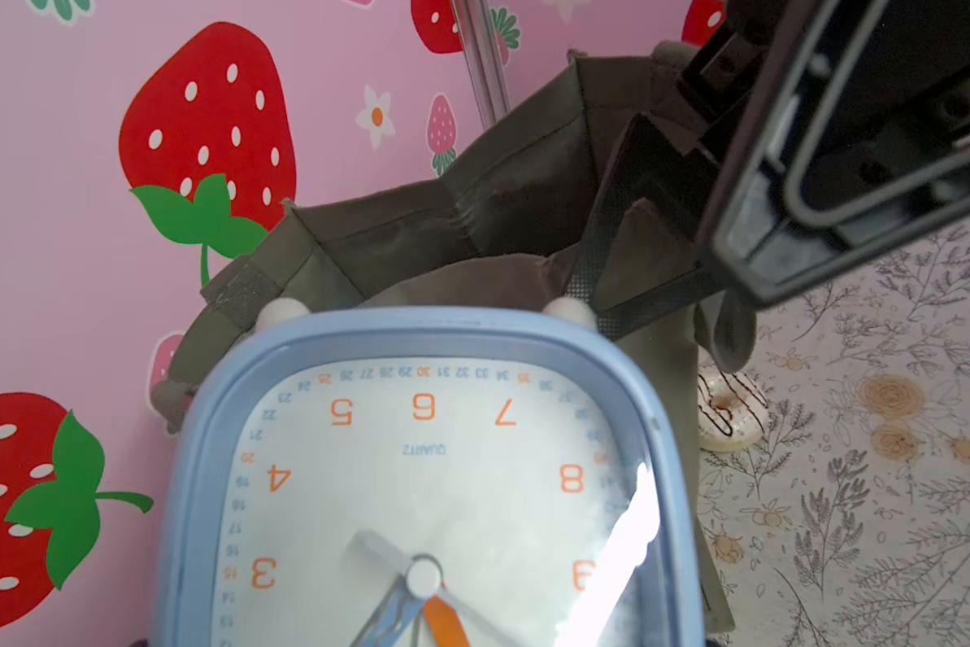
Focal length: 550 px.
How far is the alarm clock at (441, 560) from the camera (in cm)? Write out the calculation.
Real span ≈ 8.1 cm
Endpoints: (160, 560), (694, 560)
Apparent span = 694 - 160 = 534 px
Distance from the camera = focal length * real span / apparent span = 550 * 8.1 / 534 = 8.3 cm
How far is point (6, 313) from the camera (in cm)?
37.4
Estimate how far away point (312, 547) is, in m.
0.088
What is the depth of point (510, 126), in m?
0.314
